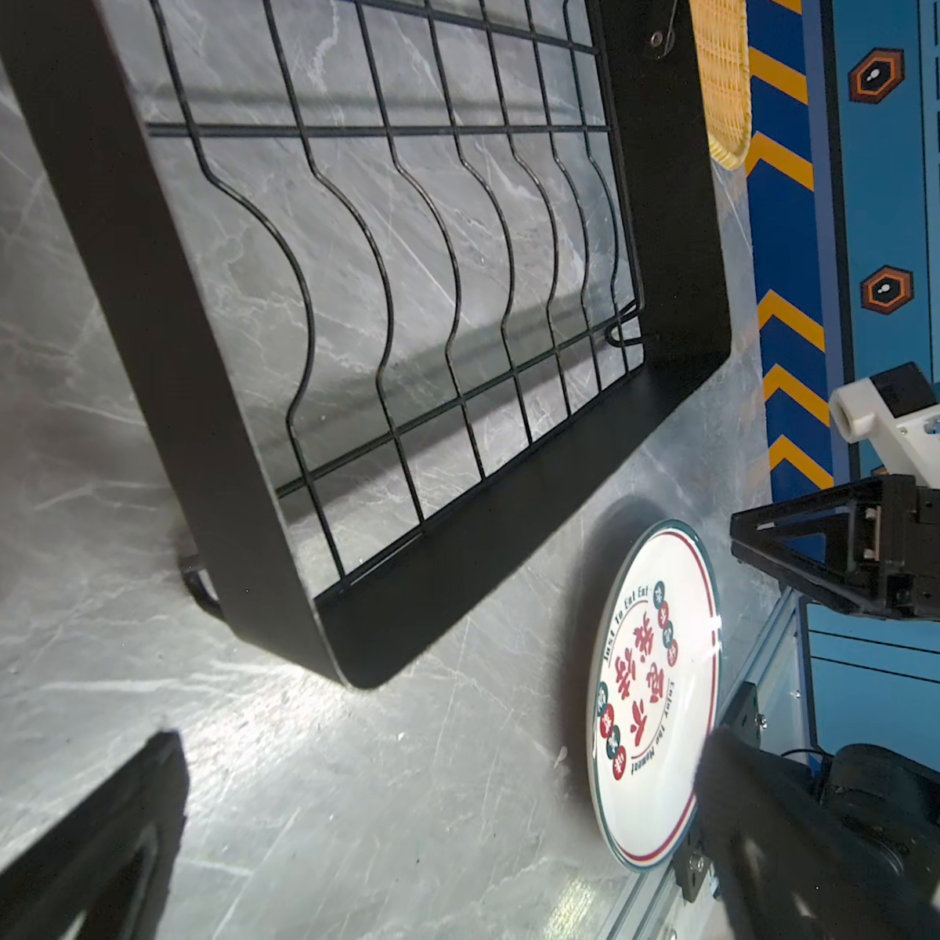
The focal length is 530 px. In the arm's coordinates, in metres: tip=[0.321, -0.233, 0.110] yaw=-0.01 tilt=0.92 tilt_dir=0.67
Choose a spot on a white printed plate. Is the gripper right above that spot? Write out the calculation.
White printed plate: pixel (656, 670)
Going straight down, the gripper lands at: (226, 650)
Gap right in the image ≈ 0.310 m
Gap up in the image ≈ -0.075 m
Image right, in the arm's axes = (cos(yaw), sin(yaw)) = (cos(-0.01), sin(-0.01)) = (1.000, -0.010)
Image up, in the arm's axes = (-sin(yaw), cos(yaw)) = (0.010, 1.000)
Move = gap right × image right + gap up × image up = 0.310 × (1.000, -0.010) + (-0.075) × (0.010, 1.000) = (0.309, -0.078) m
Goal = tip + move = (0.321, -0.233) + (0.309, -0.078) = (0.630, -0.311) m
Length of the move = √(0.309² + (-0.078)²) = 0.319 m
Lined up (within 0.02 m)? 0.319 ≥ 0.02, so no
